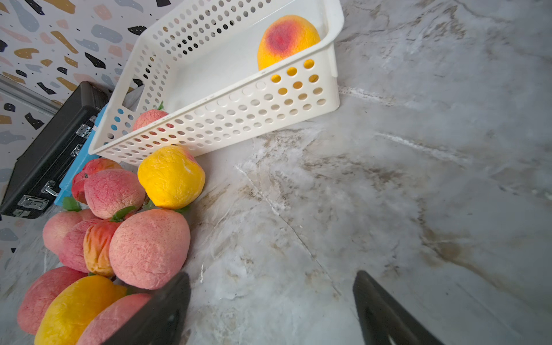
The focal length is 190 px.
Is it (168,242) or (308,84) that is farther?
(168,242)

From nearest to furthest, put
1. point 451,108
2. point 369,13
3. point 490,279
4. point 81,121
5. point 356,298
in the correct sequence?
point 356,298, point 490,279, point 451,108, point 369,13, point 81,121

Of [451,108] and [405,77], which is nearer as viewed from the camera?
[451,108]

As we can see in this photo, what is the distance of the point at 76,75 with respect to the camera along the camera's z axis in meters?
0.53

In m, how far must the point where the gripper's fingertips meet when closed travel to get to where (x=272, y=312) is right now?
0.09

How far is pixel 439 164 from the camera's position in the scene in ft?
0.49

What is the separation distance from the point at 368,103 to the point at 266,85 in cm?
10.5

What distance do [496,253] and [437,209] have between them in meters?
0.04

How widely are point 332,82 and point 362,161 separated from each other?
0.07 metres

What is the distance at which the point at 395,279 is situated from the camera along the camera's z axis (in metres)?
0.14

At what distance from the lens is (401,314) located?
0.220 ft

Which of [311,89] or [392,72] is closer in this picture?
[311,89]

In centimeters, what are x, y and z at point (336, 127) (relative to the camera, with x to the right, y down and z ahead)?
(6.7, -4.2, 20.1)

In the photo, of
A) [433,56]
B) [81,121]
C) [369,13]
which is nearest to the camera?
[433,56]

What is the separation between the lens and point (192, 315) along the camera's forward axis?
19.5cm

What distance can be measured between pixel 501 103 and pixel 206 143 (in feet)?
0.89

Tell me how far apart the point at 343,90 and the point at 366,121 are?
48mm

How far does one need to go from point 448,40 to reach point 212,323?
33.5cm

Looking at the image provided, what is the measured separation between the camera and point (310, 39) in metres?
0.18

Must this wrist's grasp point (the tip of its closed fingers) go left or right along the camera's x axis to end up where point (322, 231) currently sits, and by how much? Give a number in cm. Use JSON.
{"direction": "right", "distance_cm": 4.3}

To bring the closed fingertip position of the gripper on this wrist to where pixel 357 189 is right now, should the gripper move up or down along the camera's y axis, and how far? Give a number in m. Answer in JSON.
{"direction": "up", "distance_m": 0.036}

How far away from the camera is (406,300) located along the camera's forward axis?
0.426 feet

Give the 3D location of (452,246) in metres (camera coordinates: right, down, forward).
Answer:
(0.121, 0.047, 0.129)

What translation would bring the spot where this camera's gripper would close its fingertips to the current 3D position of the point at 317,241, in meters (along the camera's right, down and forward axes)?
(0.039, 0.006, 0.073)

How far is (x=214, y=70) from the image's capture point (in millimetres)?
350

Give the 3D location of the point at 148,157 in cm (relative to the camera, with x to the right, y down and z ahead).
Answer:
(-14.2, -1.4, 22.3)

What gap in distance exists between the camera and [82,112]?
1.386ft
